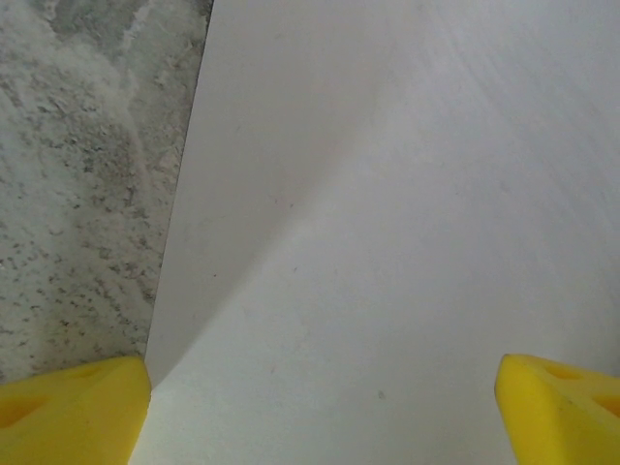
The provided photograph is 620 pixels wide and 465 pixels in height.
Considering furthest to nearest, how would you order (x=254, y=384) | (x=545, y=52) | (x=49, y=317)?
(x=545, y=52) → (x=254, y=384) → (x=49, y=317)

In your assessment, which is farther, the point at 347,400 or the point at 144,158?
the point at 347,400

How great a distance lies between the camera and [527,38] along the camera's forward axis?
0.536 ft

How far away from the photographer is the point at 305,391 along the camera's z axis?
0.123 meters

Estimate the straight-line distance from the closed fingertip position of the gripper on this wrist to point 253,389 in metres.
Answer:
0.030

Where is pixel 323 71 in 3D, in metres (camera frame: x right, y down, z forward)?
(0.002, -0.047, 0.110)

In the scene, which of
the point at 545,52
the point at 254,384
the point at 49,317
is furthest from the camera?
the point at 545,52

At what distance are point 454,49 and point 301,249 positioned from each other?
9.5 centimetres

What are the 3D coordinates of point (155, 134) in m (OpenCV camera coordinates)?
(-0.037, -0.023, 0.088)

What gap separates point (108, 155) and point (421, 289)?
11.5 centimetres

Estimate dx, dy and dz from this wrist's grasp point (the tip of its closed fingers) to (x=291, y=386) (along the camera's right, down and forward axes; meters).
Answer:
(-0.009, 0.013, 0.027)

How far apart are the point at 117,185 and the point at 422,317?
117 millimetres

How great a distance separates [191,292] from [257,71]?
60 mm

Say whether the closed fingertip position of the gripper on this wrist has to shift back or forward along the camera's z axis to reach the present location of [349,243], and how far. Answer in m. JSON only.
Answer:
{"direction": "forward", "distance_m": 0.032}

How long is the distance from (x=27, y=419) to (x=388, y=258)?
106mm

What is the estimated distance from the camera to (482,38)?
0.147 metres

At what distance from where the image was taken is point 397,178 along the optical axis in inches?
5.21

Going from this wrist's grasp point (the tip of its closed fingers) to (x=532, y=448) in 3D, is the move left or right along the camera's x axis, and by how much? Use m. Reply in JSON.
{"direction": "right", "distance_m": 0.044}

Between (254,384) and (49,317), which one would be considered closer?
(49,317)

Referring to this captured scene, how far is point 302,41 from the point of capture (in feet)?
0.346

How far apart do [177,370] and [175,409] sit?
0.036 ft

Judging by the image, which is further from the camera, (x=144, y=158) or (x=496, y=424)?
(x=496, y=424)

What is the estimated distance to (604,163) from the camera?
8.73 inches

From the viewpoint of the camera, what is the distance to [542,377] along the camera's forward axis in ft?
0.246

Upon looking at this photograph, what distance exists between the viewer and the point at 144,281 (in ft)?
0.299

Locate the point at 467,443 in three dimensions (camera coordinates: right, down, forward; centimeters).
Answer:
(7.3, 10.1, 18.1)

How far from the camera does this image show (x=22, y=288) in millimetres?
78
